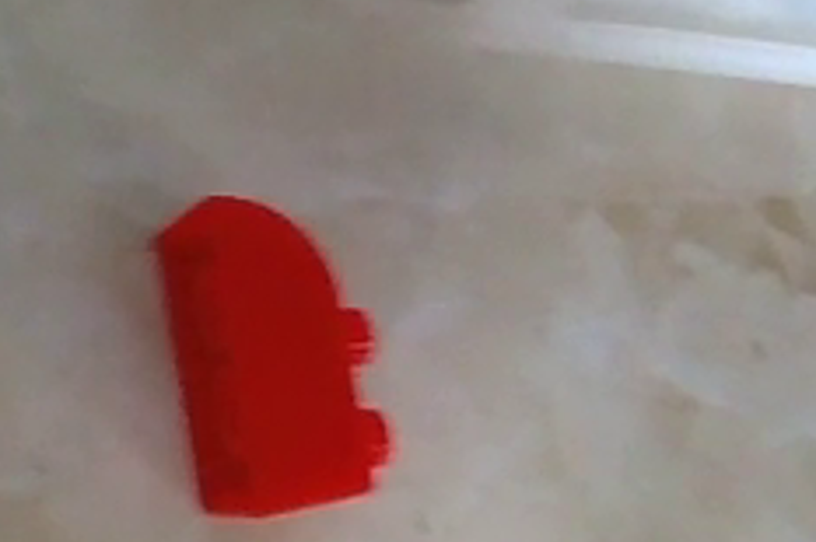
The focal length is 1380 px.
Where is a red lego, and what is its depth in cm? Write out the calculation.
Position in the image: (267, 344)
Edge pixels: (246, 201), (303, 507)
Apparent span = sqrt((303 - 246)**2 + (507 - 201)**2) = 311 px
Physical span ~ 4.6 cm
Distance = focal length * physical span / apparent span = 1380 * 4.6 / 311 = 20.4 cm
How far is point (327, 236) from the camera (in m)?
0.24
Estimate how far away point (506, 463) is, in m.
0.25
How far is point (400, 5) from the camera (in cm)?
25.8
